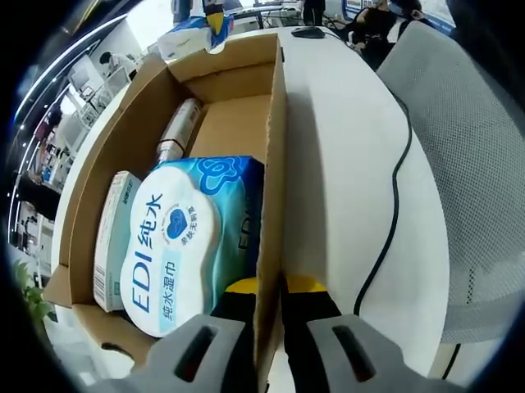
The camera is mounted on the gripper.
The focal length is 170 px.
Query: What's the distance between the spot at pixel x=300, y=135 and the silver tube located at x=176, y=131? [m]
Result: 0.137m
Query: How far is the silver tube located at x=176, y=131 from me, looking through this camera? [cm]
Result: 16.3cm
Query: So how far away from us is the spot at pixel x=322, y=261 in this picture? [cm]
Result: 11.9cm
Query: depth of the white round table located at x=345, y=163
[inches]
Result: 5.8in
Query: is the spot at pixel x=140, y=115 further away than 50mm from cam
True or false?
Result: true
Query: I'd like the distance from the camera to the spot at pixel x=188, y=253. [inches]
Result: 2.9in
